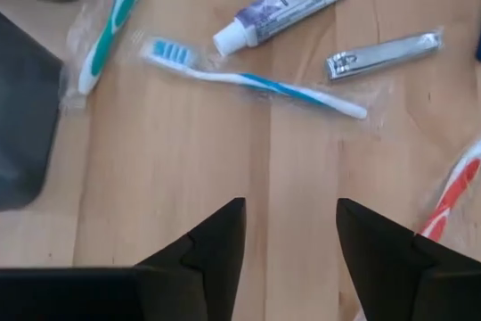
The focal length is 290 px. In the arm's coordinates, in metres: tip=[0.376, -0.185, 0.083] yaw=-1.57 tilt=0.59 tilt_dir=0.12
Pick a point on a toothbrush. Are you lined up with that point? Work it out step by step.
Toothbrush: at (164, 53)
Spot straight below the gripper: (293, 221)
Offset right in the picture ≈ -0.090 m
Offset up in the picture ≈ 0.118 m
Picture right, in the arm's axes = (cos(yaw), sin(yaw)) = (cos(-1.57), sin(-1.57)) = (0.001, -1.000)
Picture up, in the arm's axes = (-sin(yaw), cos(yaw)) = (1.000, 0.001)
Move = offset right · picture right + offset up · picture up = -0.090 · (0.001, -1.000) + 0.118 · (1.000, 0.001) = (0.118, 0.090) m
Target = tip + move = (0.376, -0.185) + (0.118, 0.090) = (0.494, -0.095) m
Distance to move = √(0.118² + 0.090²) = 0.148 m
Lined up (within 0.02 m)? 0.148 ≥ 0.02, so no
